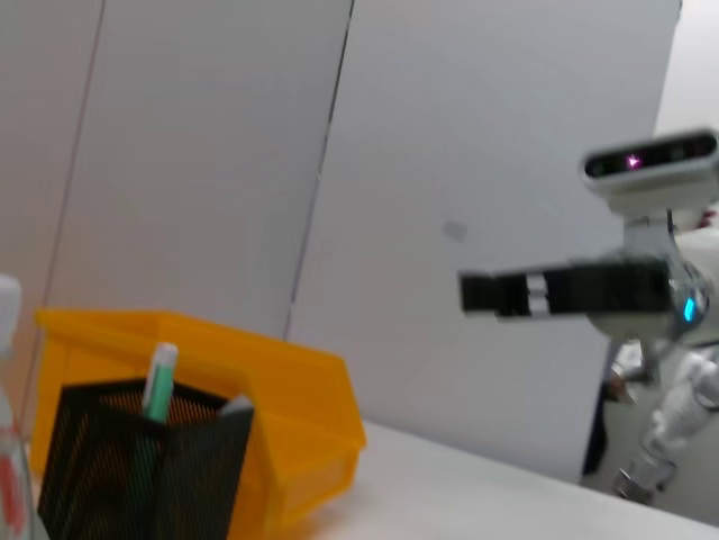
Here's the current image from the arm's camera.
Q: Verify: the spot at pixel (663, 503) has smaller depth from the camera than the spot at pixel (633, 471). Return a boolean.
A: false
Q: Can you tell me which is farther away, the spot at pixel (408, 302) or the spot at pixel (321, 377)?
A: the spot at pixel (408, 302)
Q: How far off is the spot at pixel (681, 95) from whoever took this picture?
A: approx. 246.6 cm
Q: Which one is deeper in the image, the spot at pixel (58, 115) or the spot at pixel (202, 27)?
A: the spot at pixel (202, 27)
Q: For the log: distance between the spot at pixel (202, 27) and the spot at pixel (58, 115)?
A: approx. 19.8 cm
